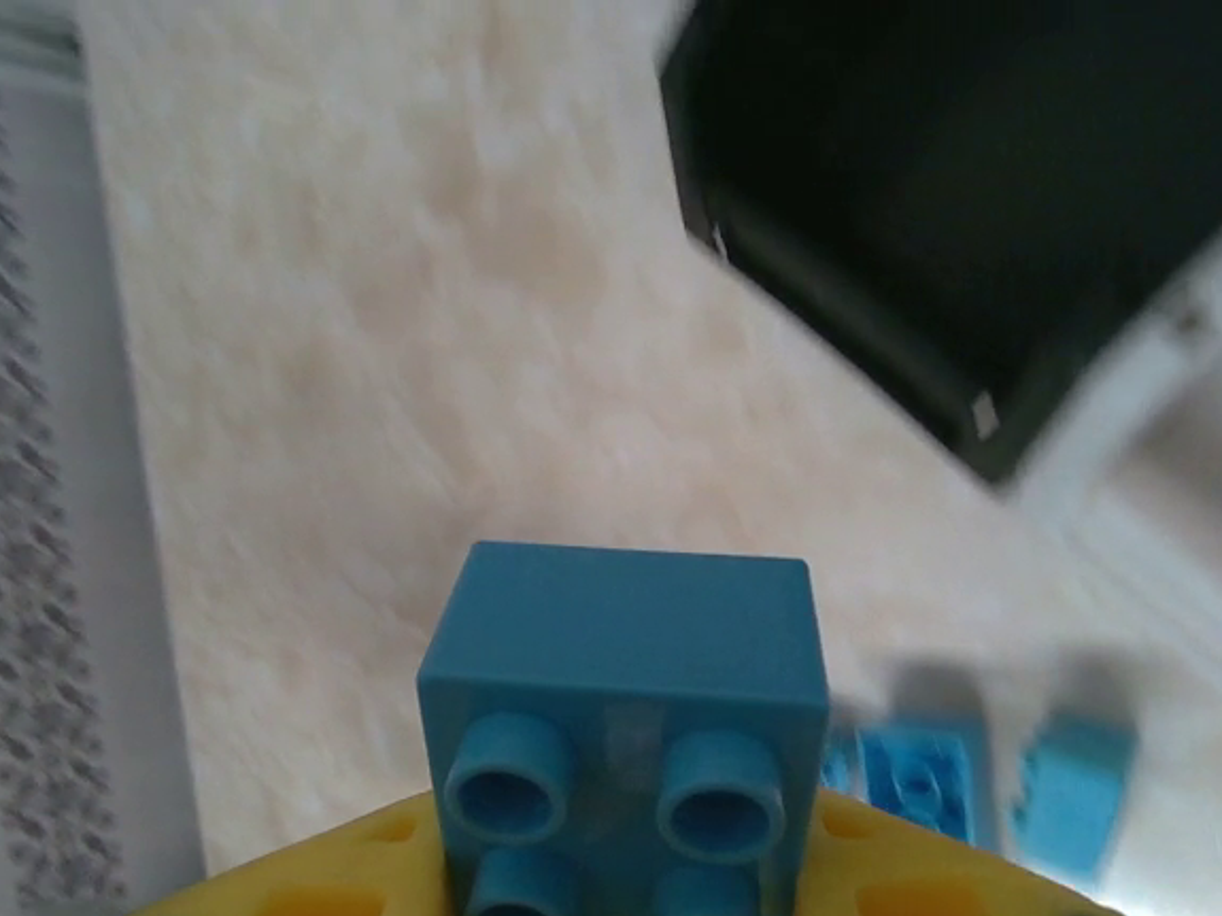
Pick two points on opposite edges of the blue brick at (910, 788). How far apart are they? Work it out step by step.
Actual size ≈ 3.5 cm
Opposite edges: (866, 793), (989, 781)
Size in the image = √((989 − 866)² + (793 − 781)²) = 124 px
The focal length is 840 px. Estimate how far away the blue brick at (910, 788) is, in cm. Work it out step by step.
Distance from the camera = focal length × actual size / size in the image = 840 × 3.5 / 124 = 23.7 cm
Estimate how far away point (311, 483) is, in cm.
46.0
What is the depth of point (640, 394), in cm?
31.1
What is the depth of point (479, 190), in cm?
34.7
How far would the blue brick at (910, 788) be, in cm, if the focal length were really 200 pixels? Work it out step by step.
Distance from the camera = focal length × actual size / size in the image = 200 × 3.5 / 124 = 5.6 cm
